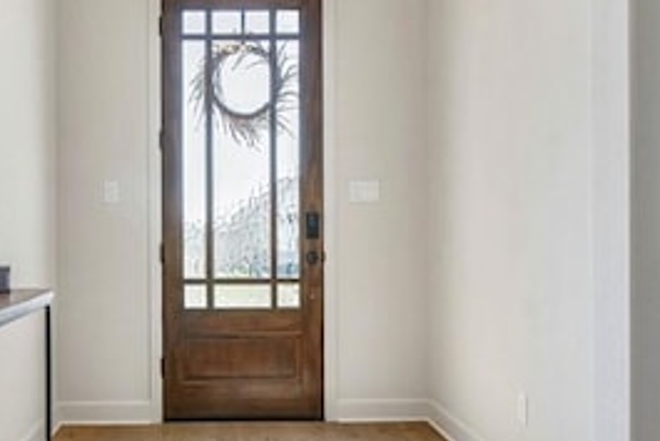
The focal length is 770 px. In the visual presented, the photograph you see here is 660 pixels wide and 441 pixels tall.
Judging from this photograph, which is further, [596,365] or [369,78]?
[369,78]

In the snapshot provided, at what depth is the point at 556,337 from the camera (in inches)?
108

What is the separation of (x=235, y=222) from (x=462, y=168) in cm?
124

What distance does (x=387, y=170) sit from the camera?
14.0 feet

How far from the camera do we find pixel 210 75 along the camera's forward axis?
4170 millimetres

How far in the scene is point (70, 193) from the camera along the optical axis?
13.3 ft

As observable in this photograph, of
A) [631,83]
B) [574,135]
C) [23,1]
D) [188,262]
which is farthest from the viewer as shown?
[188,262]

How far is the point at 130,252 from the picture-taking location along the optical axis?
4.08m

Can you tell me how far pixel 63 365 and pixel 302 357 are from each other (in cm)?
129

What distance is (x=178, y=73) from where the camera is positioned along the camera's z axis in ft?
13.6

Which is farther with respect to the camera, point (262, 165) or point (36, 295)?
point (262, 165)

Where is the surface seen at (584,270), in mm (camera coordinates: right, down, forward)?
(780, 158, 2511)

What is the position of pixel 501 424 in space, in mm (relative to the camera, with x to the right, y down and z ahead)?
(691, 842, 3256)

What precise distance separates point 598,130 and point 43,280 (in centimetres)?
264

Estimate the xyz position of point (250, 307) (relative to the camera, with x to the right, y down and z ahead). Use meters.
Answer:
(-0.45, 0.48, 4.20)

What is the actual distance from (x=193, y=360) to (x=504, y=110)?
2.10 metres

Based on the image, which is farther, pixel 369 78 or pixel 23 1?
pixel 369 78

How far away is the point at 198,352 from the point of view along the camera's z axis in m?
4.16

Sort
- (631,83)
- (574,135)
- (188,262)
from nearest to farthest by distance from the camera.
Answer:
(631,83), (574,135), (188,262)

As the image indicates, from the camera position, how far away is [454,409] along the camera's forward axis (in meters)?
3.87

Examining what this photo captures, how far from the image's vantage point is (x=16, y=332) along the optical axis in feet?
10.3

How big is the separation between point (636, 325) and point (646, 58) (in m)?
0.70

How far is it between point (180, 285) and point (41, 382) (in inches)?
35.7
